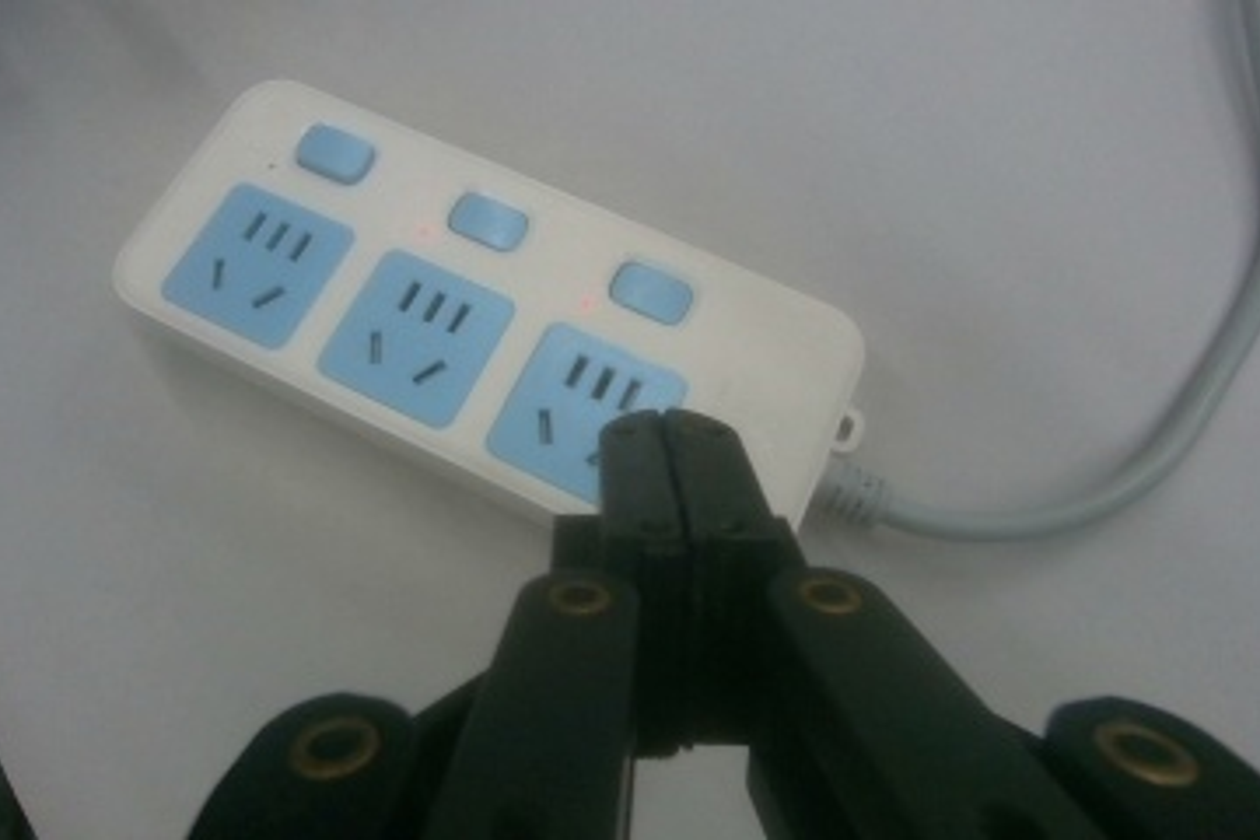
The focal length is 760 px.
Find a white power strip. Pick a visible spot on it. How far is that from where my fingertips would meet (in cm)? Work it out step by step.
Where the fingertips would meet: pixel (653, 464), depth ~ 11.2 cm
White power strip: pixel (453, 306), depth ~ 17.1 cm
Ahead = object depth - fingertip depth = 17.1 - 11.2 = 5.9 cm
Right of the fingertips ~ -4.0 cm
Down from the fingertips ~ -3.2 cm
Total distance = sqrt(ahead**2 + right**2 + down**2) = sqrt(5.9**2 + (-4.0)**2 + (-3.2)**2) = 7.8 cm
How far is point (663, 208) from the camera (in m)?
0.213
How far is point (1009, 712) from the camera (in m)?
0.175
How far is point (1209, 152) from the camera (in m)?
0.220
